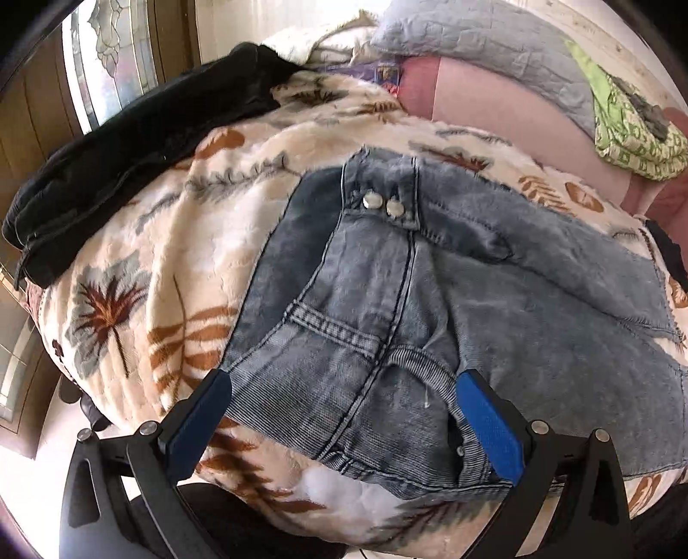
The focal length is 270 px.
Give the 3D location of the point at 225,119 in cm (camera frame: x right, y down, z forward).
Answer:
(-19.9, -29.7, 34.2)

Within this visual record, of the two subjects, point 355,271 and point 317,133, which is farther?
point 317,133

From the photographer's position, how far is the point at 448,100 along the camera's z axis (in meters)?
0.449

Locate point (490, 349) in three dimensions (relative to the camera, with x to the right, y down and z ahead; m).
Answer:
(0.089, 0.033, 0.140)

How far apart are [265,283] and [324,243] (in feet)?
0.175

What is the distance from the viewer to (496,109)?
416 millimetres

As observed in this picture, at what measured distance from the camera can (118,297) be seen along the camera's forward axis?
16.6cm

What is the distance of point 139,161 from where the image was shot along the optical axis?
24.7 cm

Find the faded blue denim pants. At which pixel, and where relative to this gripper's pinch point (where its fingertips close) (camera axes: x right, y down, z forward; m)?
(430, 310), offset (0.053, -0.026, 0.023)

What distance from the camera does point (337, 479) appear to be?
4.79 inches

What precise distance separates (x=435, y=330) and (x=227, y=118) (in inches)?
17.77

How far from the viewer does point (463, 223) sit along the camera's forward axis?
0.193m

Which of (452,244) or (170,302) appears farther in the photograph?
(452,244)

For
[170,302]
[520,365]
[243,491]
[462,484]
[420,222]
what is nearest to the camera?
[462,484]

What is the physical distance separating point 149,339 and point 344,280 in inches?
5.43

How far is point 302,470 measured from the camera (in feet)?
0.408

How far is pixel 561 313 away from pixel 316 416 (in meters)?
0.211

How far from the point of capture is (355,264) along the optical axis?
0.580ft
